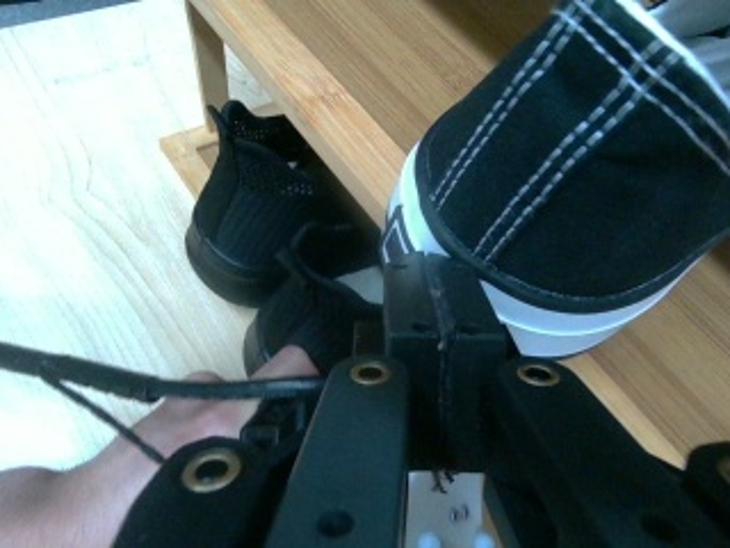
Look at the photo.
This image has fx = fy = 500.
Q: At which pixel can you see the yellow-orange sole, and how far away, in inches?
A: yellow-orange sole not found
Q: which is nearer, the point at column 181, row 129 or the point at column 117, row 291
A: point at column 117, row 291
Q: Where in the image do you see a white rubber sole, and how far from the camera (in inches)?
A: column 576, row 329, 4.8 inches
